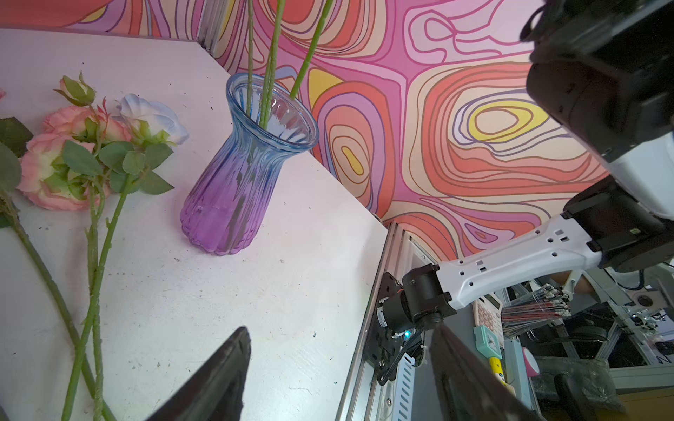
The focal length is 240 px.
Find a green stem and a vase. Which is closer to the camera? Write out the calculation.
Green stem: at (92, 312), depth ≈ 21.9 cm
Vase: at (223, 211), depth ≈ 29.3 cm
Depths: 21.9 < 29.3
Closer to the camera: green stem
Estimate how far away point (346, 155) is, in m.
0.687
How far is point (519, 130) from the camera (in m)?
0.518
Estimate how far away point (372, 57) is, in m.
0.553
